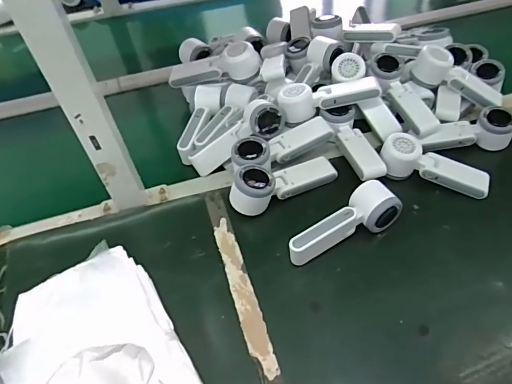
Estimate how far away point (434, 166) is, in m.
0.603
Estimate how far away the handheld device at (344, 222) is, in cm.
55.9
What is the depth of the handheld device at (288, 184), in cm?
60.8
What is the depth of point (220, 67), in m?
0.727
